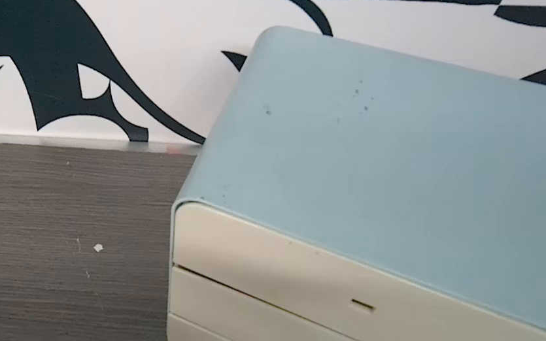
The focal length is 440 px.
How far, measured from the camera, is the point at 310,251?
7.39 inches

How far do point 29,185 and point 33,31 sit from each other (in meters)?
0.13

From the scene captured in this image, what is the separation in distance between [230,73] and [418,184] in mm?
230

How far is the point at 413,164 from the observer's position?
0.22 metres

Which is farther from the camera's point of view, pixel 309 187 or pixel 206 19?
pixel 206 19

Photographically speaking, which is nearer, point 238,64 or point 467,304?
point 467,304

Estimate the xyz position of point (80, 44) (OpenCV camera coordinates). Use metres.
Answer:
(-0.167, -0.105, 0.364)

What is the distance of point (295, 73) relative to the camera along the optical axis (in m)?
0.25

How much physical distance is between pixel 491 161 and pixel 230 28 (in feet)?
0.72

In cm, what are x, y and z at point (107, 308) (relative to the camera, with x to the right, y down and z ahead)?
(-12.2, 9.7, 30.6)

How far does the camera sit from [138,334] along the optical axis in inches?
11.80

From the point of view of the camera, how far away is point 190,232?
0.663 ft

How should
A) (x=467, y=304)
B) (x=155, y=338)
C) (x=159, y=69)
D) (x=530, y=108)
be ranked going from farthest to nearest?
(x=159, y=69) > (x=155, y=338) > (x=530, y=108) > (x=467, y=304)

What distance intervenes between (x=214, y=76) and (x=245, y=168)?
21.9 cm

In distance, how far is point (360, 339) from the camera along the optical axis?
0.21m

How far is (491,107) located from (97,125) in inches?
12.66

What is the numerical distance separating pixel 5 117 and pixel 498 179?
407 mm

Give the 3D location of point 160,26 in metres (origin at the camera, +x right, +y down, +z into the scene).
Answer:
(-0.094, -0.112, 0.366)

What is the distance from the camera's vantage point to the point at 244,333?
0.24 meters

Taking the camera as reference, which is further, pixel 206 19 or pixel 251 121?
pixel 206 19

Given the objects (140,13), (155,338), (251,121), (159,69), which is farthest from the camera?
(159,69)

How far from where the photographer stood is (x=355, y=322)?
0.21 meters

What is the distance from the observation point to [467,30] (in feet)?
1.34
